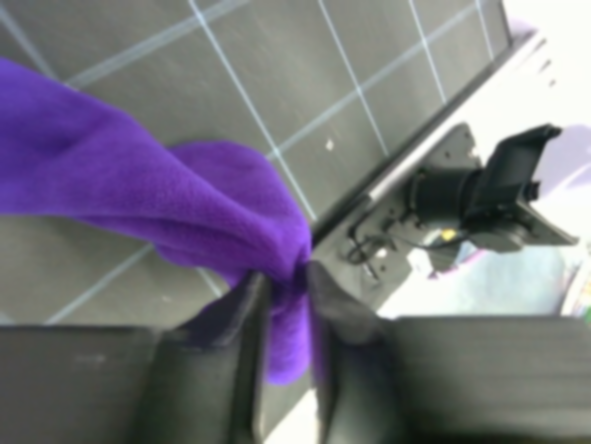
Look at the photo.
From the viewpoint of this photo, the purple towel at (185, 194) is 5.8 inches away.
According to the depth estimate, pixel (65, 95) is 8.0 inches from the camera.
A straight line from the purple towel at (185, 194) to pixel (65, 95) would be 4.6 inches long.
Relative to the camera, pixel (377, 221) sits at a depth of 13.8 inches.
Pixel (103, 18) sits 8.8 inches from the camera.
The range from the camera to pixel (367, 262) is 13.8 inches.
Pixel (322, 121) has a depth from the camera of 12.4 inches.
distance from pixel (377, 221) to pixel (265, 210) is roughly 8.3 inches
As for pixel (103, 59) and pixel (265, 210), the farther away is pixel (103, 59).
